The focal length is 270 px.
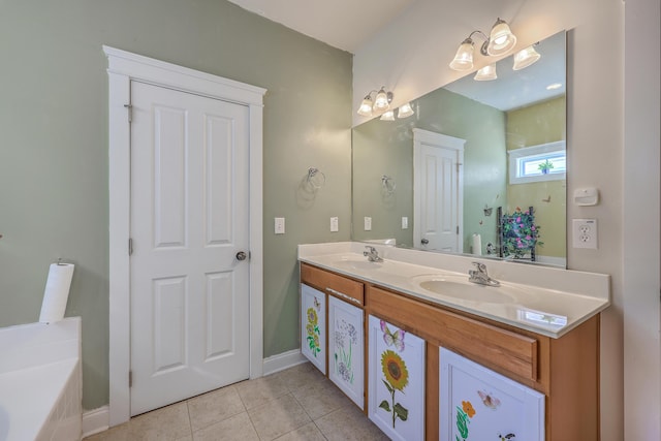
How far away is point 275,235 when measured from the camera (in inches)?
80.1

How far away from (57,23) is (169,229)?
3.79ft

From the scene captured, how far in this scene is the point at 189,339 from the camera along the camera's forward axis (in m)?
1.73

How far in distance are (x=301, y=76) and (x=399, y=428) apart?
2324mm

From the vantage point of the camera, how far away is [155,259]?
5.32 ft

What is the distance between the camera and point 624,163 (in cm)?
101

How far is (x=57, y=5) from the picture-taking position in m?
1.38

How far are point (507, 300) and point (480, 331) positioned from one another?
1.07 feet

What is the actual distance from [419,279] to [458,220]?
1.52ft

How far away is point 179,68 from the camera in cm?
166

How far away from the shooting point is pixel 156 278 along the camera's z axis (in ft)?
5.34

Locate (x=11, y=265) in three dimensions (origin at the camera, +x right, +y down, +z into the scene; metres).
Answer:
(-1.52, 0.22, 1.30)

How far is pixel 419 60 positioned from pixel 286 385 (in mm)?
2373

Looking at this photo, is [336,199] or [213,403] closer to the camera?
[213,403]

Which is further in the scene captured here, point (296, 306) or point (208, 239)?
point (296, 306)

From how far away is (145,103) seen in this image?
1.58 meters

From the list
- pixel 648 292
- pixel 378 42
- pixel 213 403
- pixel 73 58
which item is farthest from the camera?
pixel 378 42

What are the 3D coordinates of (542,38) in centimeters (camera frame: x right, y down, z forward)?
(95, -81, 122)

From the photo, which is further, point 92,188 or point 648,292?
point 92,188

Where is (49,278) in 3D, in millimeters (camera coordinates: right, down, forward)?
(-1352, 278, 1315)

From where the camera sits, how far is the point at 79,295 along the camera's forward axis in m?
1.44

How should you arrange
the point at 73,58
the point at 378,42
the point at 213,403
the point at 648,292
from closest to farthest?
the point at 648,292 < the point at 73,58 < the point at 213,403 < the point at 378,42

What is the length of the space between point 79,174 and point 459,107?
2115 millimetres
